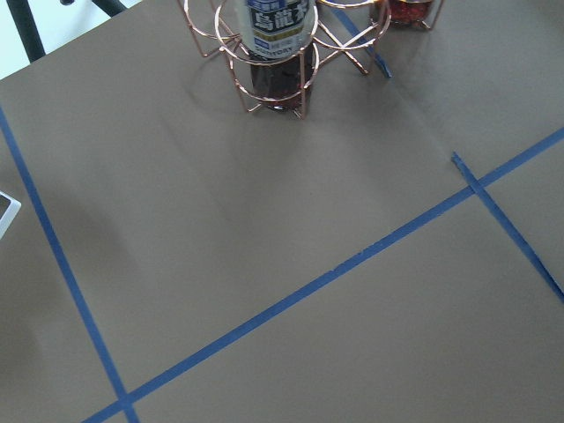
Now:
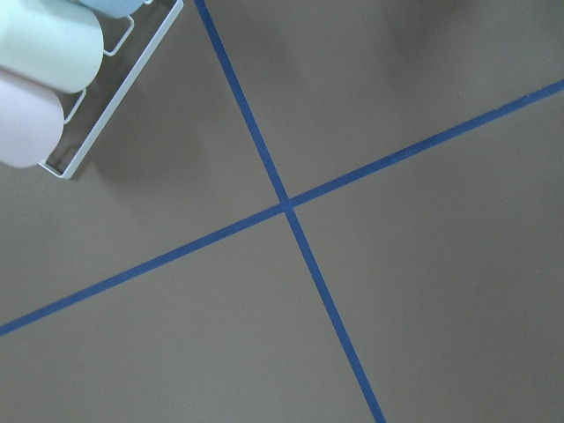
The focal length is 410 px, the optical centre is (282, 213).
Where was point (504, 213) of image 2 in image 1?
[357, 384]
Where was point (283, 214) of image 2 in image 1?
[122, 412]
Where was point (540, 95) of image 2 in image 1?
[373, 250]
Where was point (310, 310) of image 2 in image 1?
out of view
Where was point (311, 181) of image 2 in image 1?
[149, 372]
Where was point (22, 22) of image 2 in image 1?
out of view
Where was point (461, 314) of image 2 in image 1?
out of view
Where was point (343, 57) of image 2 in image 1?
[174, 236]
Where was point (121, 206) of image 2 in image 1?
out of view
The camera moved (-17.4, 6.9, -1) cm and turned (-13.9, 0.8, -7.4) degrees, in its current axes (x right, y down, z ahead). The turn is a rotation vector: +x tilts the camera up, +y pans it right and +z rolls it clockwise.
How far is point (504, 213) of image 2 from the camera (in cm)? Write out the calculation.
Match in image 1: (357, 384)
Lens distortion: small
Without the rotation = (357, 384) rotated by (13.9, -0.8, 7.4) degrees = (331, 283)
Parallax in x = 331 - 504 = -173 px
Pixels from centre = 331 - 282 = 49 px
Depth = (focal length * move right - pixels from centre * move ahead) / parallax = (410 * (-17.4) - 49 * (-1)) / (-173) = (-7134 - (-49)) / (-173) = -7085 / (-173) = 41.0 cm
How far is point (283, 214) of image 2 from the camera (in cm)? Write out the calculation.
Match in image 1: (122, 412)
Lens distortion: small
Without the rotation = (122, 412) rotated by (13.9, -0.8, 7.4) degrees = (111, 281)
Parallax in x = 111 - 283 = -172 px
Pixels from centre = 111 - 282 = -171 px
Depth = (focal length * move right - pixels from centre * move ahead) / parallax = (410 * (-17.4) - (-171) * (-1)) / (-172) = (-7134 - 171) / (-172) = -7305 / (-172) = 42.5 cm
